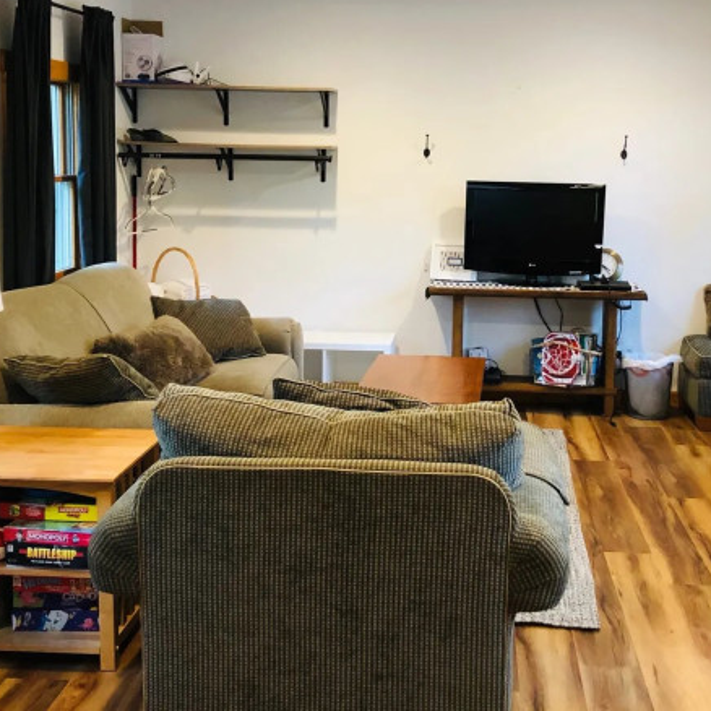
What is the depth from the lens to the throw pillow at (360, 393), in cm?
230.9
